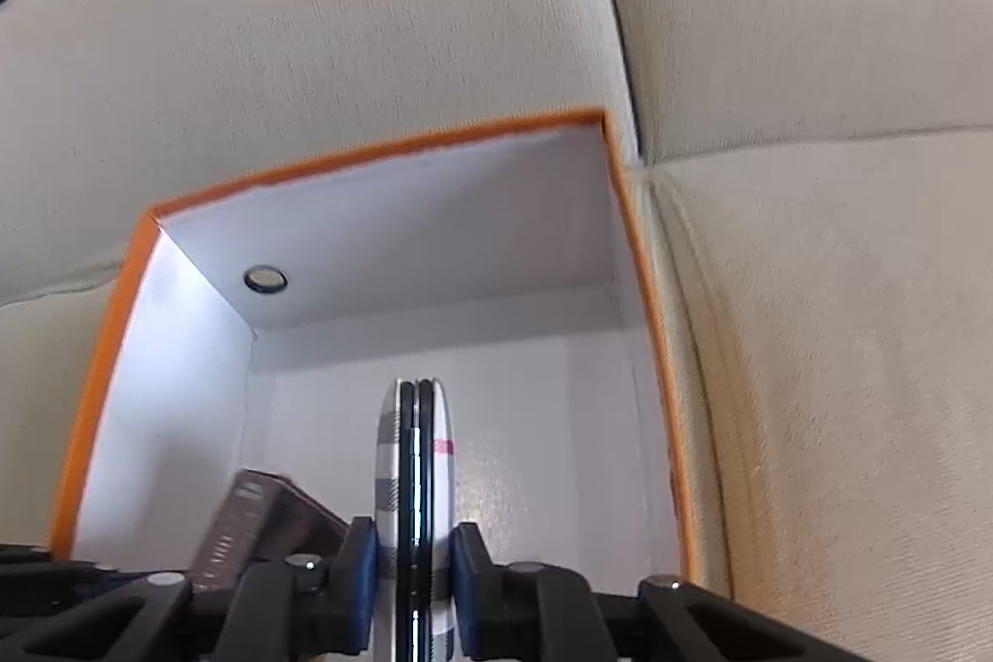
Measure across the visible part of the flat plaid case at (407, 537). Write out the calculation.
True size ~ 1.5 cm
Endpoints: (378, 537), (449, 537)
Size in pixels = 449 - 378 = 71 px
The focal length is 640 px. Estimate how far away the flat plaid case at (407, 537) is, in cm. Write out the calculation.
Distance = focal length * true size / size in pixels = 640 * 1.5 / 71 = 13.5 cm
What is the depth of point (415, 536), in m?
0.127
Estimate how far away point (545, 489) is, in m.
0.266
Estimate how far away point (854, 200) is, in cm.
29.3
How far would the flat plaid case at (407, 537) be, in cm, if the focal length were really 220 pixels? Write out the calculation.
Distance = focal length * true size / size in pixels = 220 * 1.5 / 71 = 4.6 cm
